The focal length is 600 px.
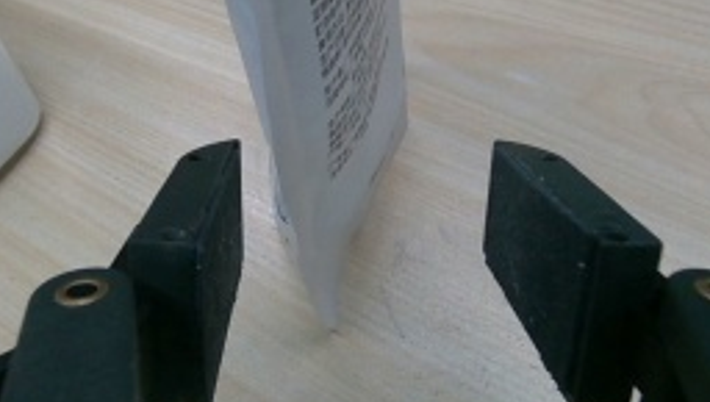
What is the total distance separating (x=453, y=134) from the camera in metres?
0.198

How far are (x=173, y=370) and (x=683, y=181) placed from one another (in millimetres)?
165

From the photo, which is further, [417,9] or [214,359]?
[417,9]

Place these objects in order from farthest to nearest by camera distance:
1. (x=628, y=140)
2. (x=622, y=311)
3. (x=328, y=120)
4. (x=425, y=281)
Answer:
(x=628, y=140) → (x=425, y=281) → (x=328, y=120) → (x=622, y=311)

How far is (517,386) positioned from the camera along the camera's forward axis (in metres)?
0.153

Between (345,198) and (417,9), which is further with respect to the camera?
(417,9)

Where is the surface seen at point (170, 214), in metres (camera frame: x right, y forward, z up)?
(-0.024, 0.076, -0.002)

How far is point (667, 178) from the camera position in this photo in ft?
0.609

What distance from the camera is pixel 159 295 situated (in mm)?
72

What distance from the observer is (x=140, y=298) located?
0.072m

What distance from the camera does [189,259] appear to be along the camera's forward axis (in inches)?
2.77

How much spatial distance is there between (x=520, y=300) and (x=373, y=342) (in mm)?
71

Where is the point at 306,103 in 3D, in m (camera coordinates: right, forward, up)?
(-0.009, 0.107, 0.018)

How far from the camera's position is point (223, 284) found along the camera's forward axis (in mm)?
84

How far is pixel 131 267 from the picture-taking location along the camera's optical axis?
71mm

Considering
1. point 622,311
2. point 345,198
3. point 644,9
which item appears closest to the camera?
point 622,311

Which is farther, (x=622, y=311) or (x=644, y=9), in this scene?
(x=644, y=9)

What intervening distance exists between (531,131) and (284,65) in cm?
12.2

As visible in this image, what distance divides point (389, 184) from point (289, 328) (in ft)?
0.178

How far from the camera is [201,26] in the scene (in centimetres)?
23.5

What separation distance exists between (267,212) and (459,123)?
7.0 centimetres

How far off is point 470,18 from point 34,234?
0.565 ft

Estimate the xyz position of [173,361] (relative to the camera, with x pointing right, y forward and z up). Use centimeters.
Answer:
(-2.2, 7.4, -2.0)
